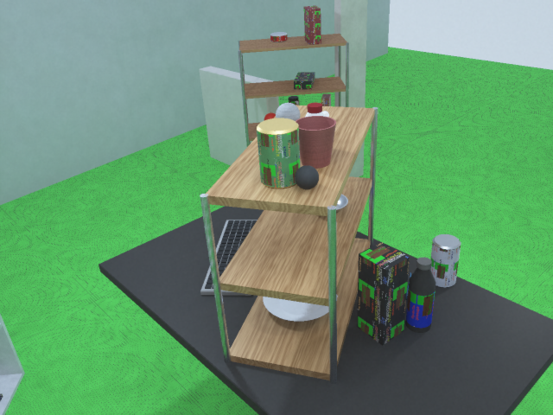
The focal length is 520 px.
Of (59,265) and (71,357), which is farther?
(59,265)

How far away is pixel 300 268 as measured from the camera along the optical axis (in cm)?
104.1

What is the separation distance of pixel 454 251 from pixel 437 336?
0.21 metres

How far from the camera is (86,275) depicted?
8.121 feet

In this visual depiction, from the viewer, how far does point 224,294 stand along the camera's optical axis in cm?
131.4

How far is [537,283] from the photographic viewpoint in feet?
7.29

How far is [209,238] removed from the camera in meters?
0.96

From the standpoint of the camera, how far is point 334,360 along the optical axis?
1016 mm

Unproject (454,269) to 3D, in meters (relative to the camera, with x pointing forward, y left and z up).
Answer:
(1.263, -0.435, -0.151)

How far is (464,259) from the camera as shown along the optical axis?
2403mm

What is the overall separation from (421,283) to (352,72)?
1979mm

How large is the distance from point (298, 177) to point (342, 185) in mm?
91

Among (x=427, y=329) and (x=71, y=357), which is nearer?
(x=427, y=329)

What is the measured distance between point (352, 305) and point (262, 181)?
0.45 m

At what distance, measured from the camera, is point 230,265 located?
1.06 meters

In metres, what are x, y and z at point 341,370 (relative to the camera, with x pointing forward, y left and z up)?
(1.076, -0.136, -0.340)

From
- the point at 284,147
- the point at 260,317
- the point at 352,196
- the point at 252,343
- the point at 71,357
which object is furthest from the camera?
the point at 71,357
